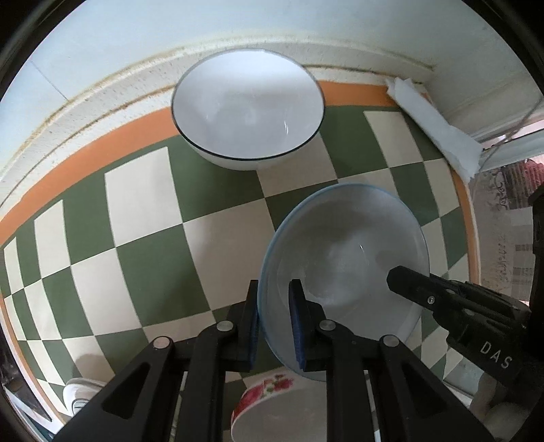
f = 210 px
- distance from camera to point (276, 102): 6.5 in
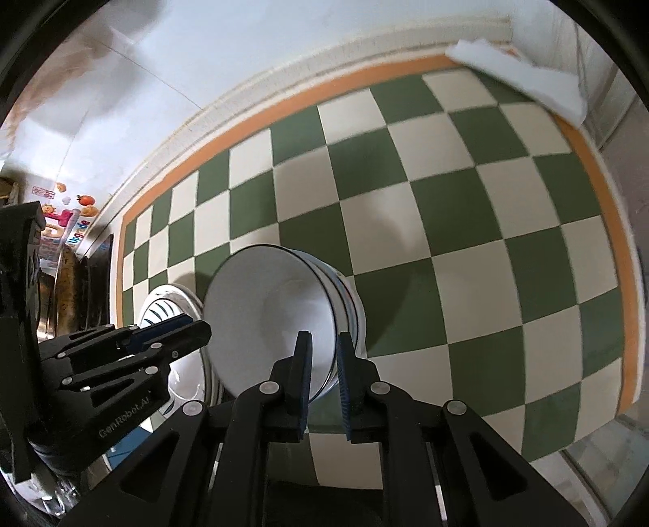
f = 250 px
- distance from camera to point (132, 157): 14.4 in
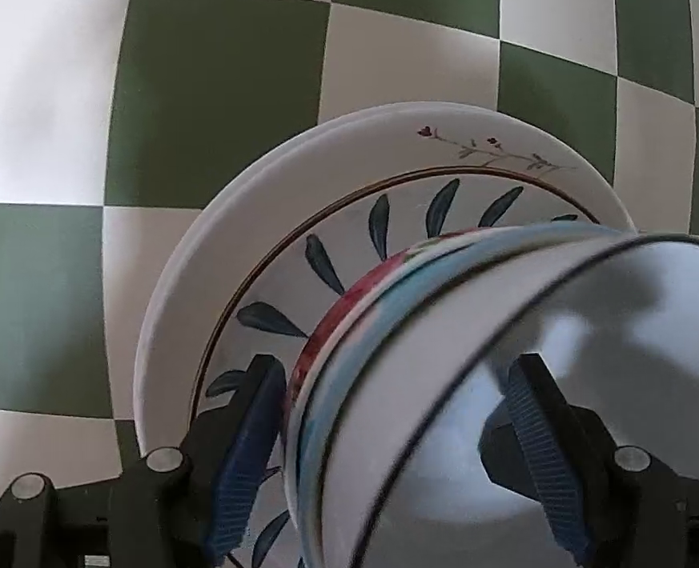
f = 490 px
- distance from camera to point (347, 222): 5.4 in
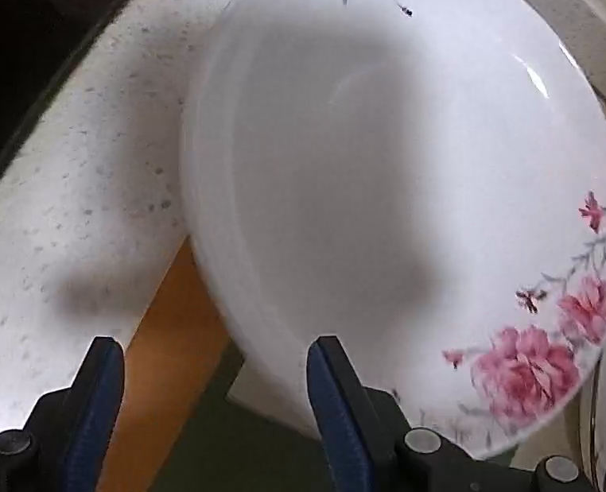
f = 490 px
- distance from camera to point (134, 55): 6.7 in
